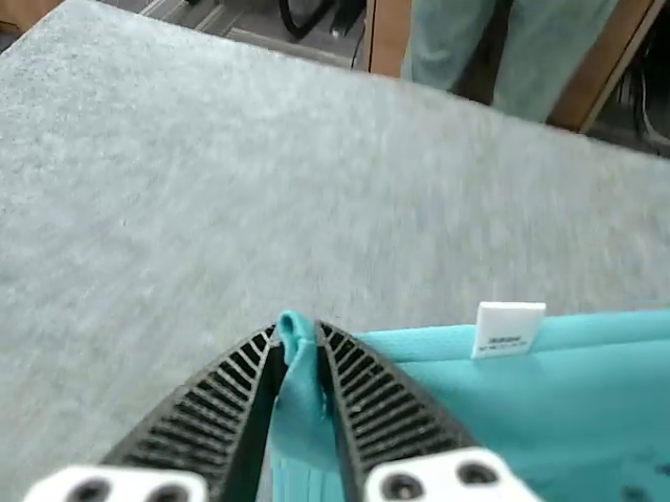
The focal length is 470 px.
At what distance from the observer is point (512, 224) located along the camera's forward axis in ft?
0.97

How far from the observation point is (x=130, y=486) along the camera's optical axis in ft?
0.23

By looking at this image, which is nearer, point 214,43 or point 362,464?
point 362,464

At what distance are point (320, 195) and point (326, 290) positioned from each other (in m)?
0.07

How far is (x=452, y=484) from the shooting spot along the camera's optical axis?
0.07 m

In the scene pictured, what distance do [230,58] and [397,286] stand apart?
23.4cm

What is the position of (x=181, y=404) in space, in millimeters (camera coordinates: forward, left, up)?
(93, 28, -30)

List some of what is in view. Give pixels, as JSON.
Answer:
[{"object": "small white label", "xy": [510, 327]}]

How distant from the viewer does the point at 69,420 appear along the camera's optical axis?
236 mm

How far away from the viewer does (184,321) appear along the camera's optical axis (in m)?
0.26

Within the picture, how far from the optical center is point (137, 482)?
0.231 feet

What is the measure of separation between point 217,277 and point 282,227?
0.05 metres

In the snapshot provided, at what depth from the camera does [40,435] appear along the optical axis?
232 mm

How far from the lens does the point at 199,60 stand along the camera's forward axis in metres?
0.38

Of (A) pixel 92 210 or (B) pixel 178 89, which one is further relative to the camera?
(B) pixel 178 89

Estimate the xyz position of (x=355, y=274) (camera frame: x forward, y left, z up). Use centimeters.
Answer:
(27.8, -1.8, -1.6)

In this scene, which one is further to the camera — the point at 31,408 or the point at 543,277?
the point at 543,277

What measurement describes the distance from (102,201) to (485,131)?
26.1 cm
